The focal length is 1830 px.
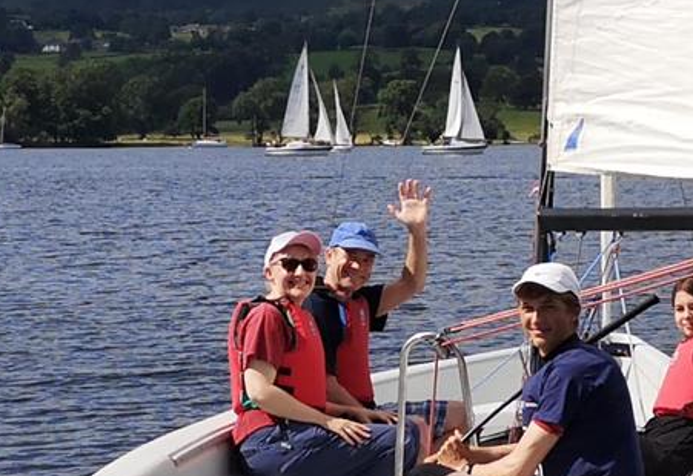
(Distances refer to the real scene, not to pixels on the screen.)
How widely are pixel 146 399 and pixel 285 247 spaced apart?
30.3 ft

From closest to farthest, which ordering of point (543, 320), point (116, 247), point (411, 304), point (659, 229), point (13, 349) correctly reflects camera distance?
point (543, 320) → point (659, 229) → point (13, 349) → point (411, 304) → point (116, 247)

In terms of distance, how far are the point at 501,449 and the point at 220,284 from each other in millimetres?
22566

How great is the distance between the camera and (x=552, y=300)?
25.5 ft

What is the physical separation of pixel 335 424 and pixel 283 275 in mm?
806

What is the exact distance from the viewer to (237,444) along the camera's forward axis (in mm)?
9869

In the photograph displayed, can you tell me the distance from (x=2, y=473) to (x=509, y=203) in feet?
147

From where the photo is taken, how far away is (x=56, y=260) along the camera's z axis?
36339 mm

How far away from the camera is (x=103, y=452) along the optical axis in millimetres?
15358

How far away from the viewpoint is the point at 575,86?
34.5 feet

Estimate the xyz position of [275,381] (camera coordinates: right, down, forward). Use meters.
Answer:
(-0.36, 0.73, 9.34)

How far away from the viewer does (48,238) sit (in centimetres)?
4303

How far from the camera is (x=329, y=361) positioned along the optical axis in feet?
33.2

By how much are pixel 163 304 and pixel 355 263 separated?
17.7m

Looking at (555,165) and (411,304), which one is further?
(411,304)

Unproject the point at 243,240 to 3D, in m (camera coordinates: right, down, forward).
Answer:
(-2.38, 0.06, 42.37)

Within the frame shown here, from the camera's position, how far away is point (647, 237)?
39116mm

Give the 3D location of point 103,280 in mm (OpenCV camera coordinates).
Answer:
(-4198, 734, 31808)

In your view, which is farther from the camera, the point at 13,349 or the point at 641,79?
the point at 13,349

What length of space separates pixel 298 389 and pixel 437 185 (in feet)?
221

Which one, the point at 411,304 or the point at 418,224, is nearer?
the point at 418,224

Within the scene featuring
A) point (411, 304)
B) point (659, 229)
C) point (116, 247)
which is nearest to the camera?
point (659, 229)

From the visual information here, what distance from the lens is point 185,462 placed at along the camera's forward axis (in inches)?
379
